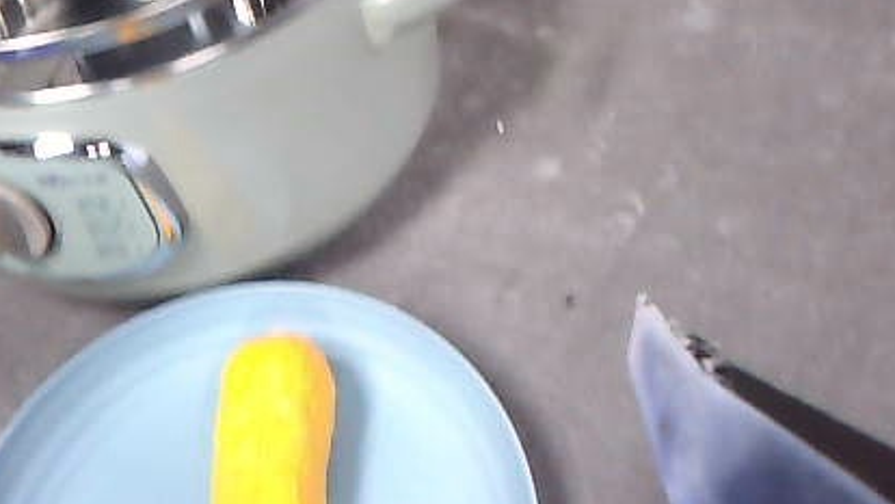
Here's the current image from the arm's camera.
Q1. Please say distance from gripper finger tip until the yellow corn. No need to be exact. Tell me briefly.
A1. Around 8 in, I'd say.

